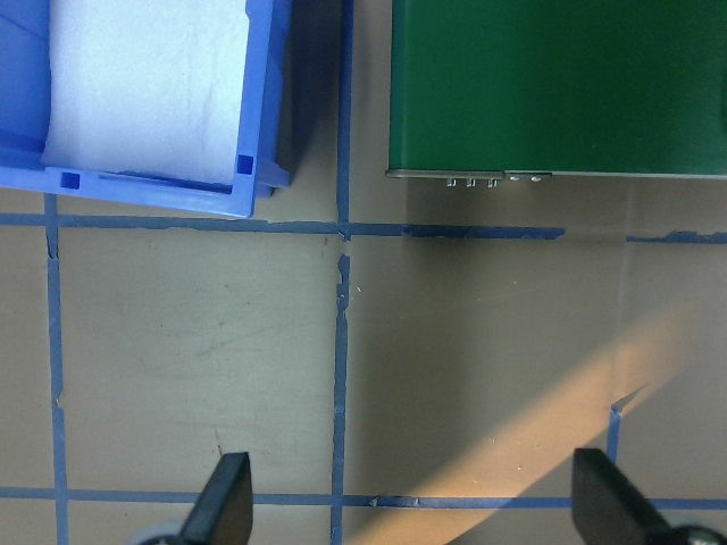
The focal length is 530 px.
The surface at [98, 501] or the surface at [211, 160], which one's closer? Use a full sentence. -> The surface at [211, 160] and the surface at [98, 501] differ in depth, and the closer of them is the surface at [211, 160].
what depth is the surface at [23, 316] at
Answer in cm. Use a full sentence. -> The distance from the camera to the surface at [23, 316] is 44.4 centimeters.
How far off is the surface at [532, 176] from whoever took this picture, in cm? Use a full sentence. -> From the lens, the surface at [532, 176] is about 36.6 centimeters away.
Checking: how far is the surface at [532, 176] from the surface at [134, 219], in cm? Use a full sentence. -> A string stretched from the surface at [532, 176] to the surface at [134, 219] would measure 31.5 centimeters.
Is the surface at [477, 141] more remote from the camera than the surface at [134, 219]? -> Nope.
